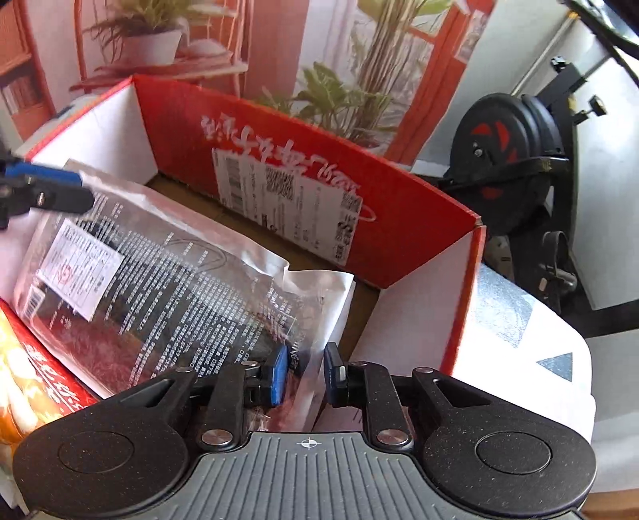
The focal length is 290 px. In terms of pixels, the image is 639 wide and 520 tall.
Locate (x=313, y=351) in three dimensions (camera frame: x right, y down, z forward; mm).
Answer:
(4, 33, 137)

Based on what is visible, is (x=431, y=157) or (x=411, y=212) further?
(x=431, y=157)

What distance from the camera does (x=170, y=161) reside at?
25.9 cm

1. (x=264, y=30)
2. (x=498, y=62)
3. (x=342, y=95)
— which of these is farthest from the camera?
(x=498, y=62)

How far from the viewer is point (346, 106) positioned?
24.98 inches

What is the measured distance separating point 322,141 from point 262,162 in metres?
0.055

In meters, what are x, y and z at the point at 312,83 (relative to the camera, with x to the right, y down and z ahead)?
(0.017, -0.449, 0.579)

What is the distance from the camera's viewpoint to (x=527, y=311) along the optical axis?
301 mm

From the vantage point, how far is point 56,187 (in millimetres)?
109

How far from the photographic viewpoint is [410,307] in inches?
7.33

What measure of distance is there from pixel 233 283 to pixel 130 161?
0.200 meters

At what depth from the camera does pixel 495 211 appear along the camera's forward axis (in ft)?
2.524

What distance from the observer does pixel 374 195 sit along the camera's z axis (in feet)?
0.609

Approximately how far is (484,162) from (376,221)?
2.796 ft

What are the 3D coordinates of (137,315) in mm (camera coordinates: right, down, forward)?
(-98, 21, 156)

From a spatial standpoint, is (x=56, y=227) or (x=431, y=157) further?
(x=431, y=157)

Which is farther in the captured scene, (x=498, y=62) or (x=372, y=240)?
(x=498, y=62)

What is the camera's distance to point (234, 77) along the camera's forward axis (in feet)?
1.831

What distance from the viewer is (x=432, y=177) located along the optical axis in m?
1.070

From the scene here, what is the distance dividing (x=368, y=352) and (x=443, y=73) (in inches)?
27.05

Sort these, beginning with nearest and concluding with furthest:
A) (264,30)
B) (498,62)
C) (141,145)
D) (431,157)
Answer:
1. (141,145)
2. (264,30)
3. (498,62)
4. (431,157)

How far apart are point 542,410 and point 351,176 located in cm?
33.1

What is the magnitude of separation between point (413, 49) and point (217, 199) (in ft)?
1.883
